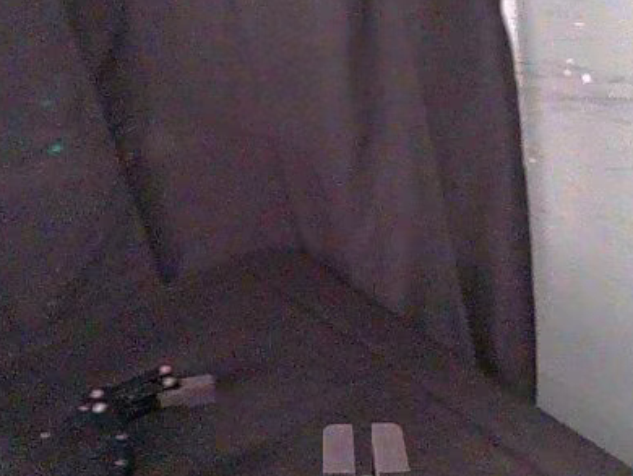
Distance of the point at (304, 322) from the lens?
680 mm.
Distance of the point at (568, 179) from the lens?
773 mm.
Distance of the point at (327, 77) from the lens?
779 mm.
